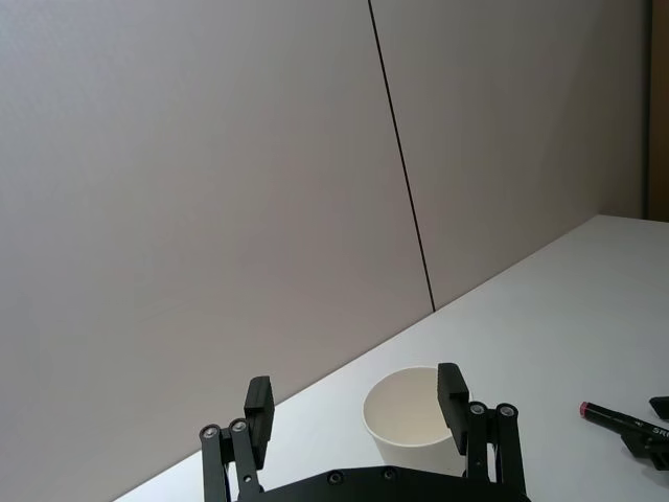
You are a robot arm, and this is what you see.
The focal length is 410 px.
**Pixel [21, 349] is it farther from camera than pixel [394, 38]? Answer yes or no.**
no

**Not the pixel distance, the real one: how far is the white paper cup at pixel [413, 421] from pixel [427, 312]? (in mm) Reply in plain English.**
Measured in 3D, the distance from the white paper cup at pixel [413, 421] to pixel [427, 312] is 290 mm.

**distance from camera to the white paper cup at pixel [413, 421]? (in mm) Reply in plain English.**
The distance from the camera to the white paper cup at pixel [413, 421] is 348 mm.

